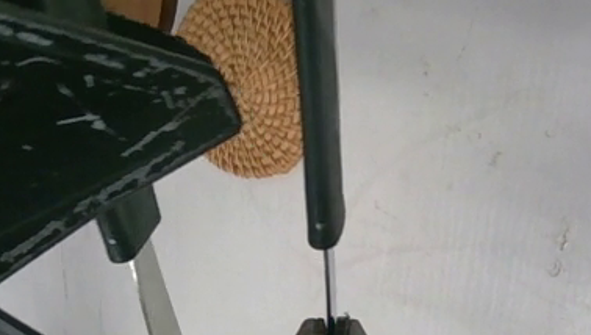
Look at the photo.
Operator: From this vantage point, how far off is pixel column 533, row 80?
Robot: About 26.4 cm.
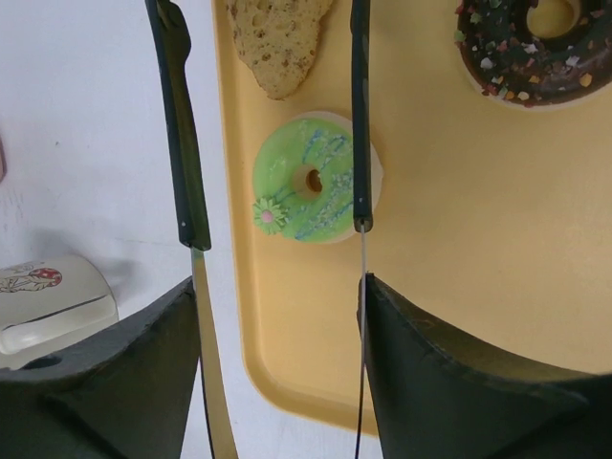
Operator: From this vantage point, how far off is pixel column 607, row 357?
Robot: About 19.0 cm.
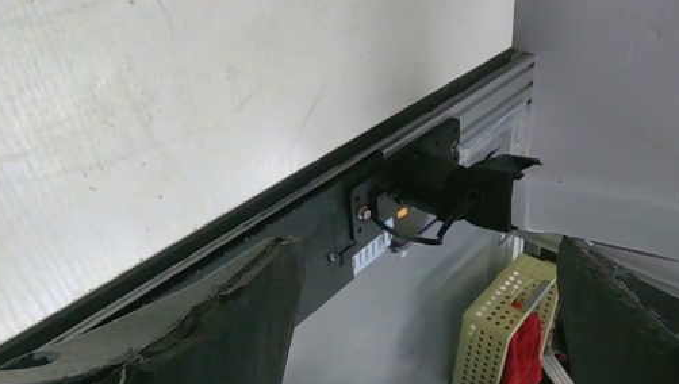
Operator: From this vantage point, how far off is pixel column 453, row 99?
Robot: About 68.9 cm.
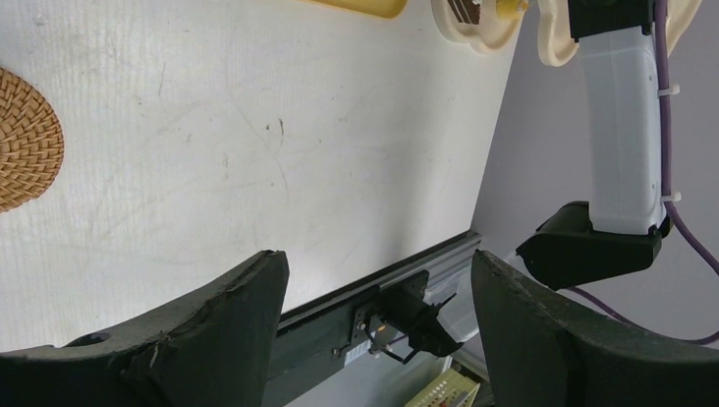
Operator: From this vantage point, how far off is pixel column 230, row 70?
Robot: About 36.7 cm.
